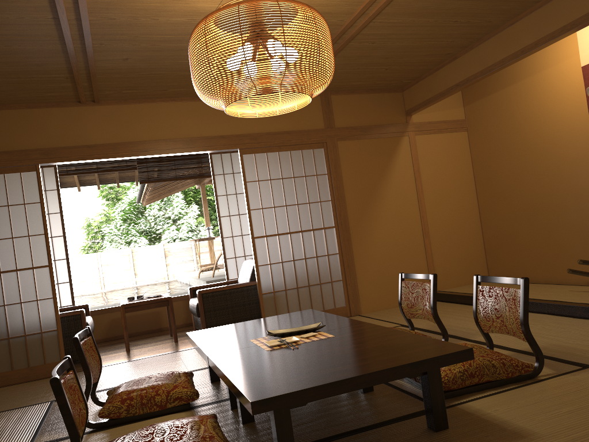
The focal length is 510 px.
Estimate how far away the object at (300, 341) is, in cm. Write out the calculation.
Endpoints: (257, 345), (328, 333)
Physical span: about 42.1 cm
Span in pixels = sqrt((328 - 257)^2 + (345 - 333)^2) = 72 px
Distance = focal length * physical span / span in pixels = 510 * 42.1 / 72 = 298.2 cm
